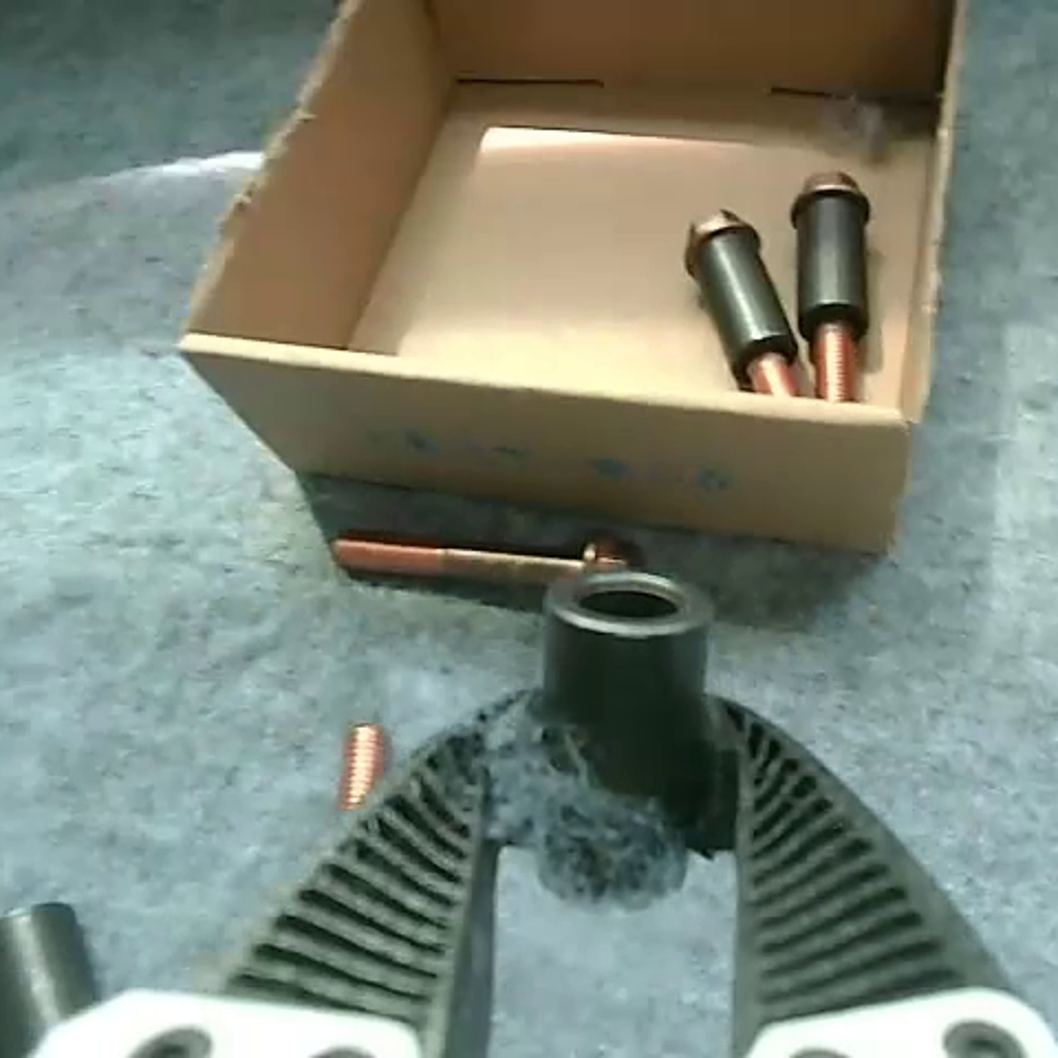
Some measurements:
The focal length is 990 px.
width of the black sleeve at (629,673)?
1.7 centimetres
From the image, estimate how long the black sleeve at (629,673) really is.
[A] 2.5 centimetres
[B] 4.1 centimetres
[A] 2.5 centimetres
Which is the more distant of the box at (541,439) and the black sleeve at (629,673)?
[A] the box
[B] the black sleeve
[A] the box
